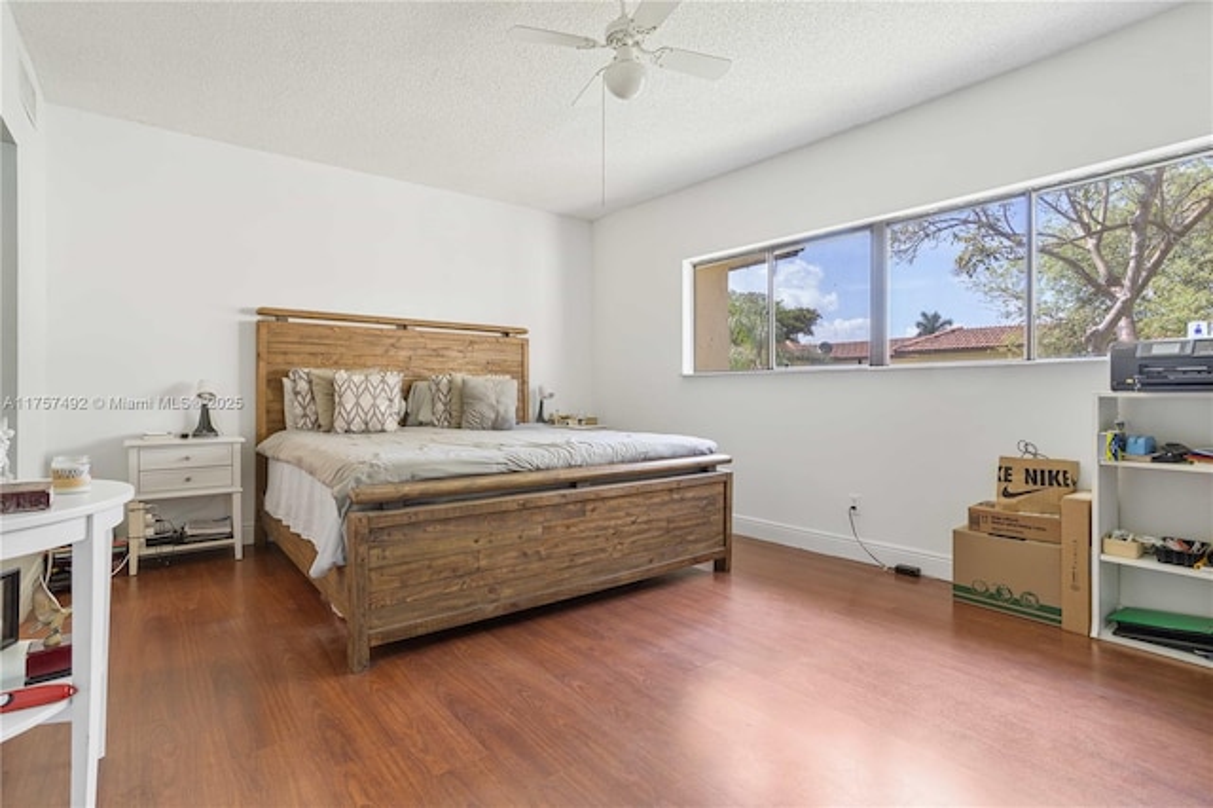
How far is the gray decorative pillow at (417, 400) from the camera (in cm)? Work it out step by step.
Edges: (418, 380), (417, 426)
True size ~ 32.6 cm
Size in the image = sqrt((418 - 417)**2 + (426 - 380)**2) = 46 px
Focal length ~ 600 px
Depth = focal length * true size / size in the image = 600 * 32.6 / 46 = 425.2 cm
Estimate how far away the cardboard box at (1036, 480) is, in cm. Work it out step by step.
Edges: (995, 484), (1078, 484)
True size ~ 38.4 cm
Size in the image = 1078 - 995 = 83 px
Depth = focal length * true size / size in the image = 600 * 38.4 / 83 = 277.6 cm
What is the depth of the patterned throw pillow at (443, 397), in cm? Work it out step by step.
Edges: (444, 373), (446, 428)
True size ~ 38.7 cm
Size in the image = sqrt((446 - 444)**2 + (428 - 373)**2) = 55 px
Depth = focal length * true size / size in the image = 600 * 38.7 / 55 = 422.2 cm
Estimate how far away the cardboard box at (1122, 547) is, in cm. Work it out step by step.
Edges: (1101, 546), (1142, 551)
True size ~ 16.7 cm
Size in the image = sqrt((1142 - 1101)**2 + (551 - 546)**2) = 41 px
Depth = focal length * true size / size in the image = 600 * 16.7 / 41 = 244.4 cm
